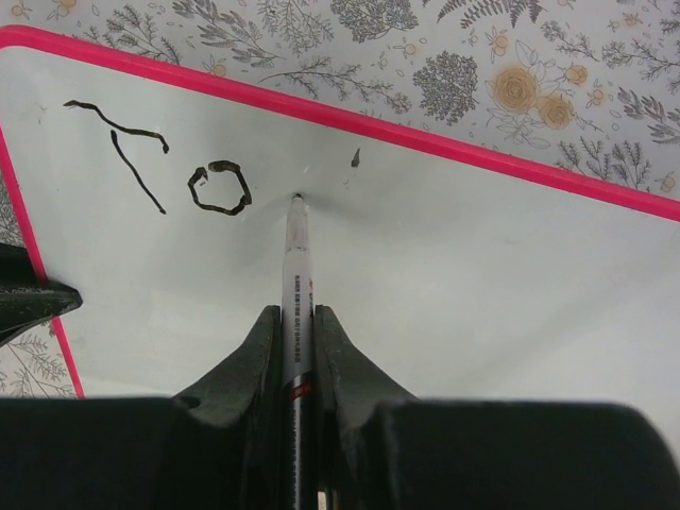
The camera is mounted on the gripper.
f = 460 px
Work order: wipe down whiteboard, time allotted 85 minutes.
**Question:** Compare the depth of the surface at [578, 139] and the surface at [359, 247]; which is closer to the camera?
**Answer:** the surface at [359, 247]

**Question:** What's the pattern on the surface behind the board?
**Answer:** It has a botanical print of grey leaves and sprigs with some yellow-orange flowers.

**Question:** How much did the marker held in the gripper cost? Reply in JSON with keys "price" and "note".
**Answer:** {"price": null, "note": "can't tell the price from the photo"}

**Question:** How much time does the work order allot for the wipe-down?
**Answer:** The work order allots 85 minutes.

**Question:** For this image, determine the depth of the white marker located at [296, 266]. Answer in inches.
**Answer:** about 5.4 inches

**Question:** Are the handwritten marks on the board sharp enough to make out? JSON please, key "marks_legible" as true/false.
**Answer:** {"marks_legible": true}

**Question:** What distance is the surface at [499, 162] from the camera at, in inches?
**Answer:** about 6.4 inches

